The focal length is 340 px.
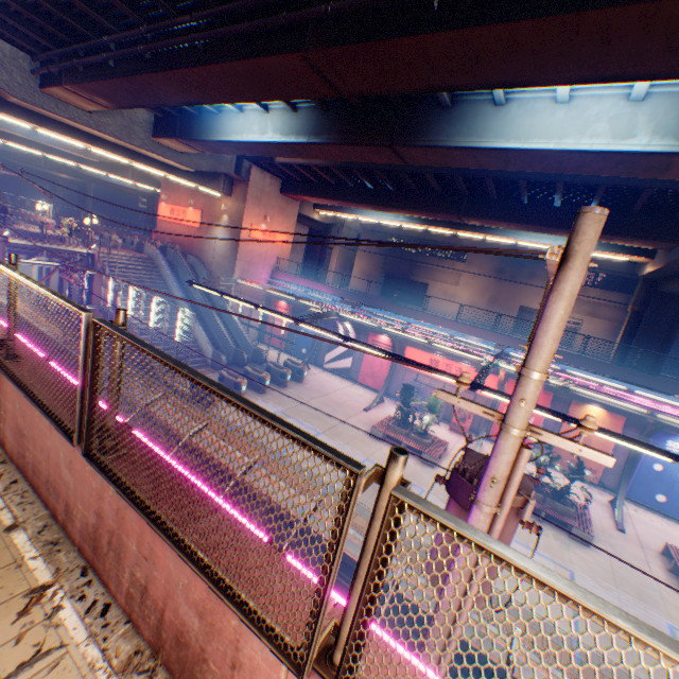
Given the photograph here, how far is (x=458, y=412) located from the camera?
75.7 feet

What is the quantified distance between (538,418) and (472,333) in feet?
21.6

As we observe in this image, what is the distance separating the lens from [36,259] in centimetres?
2269

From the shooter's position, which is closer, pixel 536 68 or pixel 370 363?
pixel 536 68

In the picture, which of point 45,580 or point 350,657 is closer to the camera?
point 350,657

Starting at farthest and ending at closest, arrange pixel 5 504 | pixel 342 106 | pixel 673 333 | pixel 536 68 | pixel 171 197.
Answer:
pixel 171 197 → pixel 673 333 → pixel 342 106 → pixel 536 68 → pixel 5 504

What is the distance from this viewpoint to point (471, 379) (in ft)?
34.5

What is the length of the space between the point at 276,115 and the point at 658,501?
92.1 feet

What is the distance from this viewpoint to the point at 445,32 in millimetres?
6629

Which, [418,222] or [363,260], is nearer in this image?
[418,222]

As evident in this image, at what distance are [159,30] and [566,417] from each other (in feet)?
55.2

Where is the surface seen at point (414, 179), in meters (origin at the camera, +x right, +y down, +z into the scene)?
(4.92, -10.51, 22.34)

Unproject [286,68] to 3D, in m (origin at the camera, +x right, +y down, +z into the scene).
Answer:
(-1.43, -7.39, 9.26)

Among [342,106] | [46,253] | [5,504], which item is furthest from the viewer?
[46,253]

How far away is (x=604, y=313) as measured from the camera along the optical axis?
3591cm

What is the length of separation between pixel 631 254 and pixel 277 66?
24420 mm

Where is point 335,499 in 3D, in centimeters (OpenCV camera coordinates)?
(-15, 650, 1382)

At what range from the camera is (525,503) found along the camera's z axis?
3.73 metres

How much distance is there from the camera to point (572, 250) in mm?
2740

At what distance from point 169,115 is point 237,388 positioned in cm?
1661

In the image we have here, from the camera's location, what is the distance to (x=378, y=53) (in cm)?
773

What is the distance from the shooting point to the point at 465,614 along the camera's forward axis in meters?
3.58

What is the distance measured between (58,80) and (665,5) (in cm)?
2142
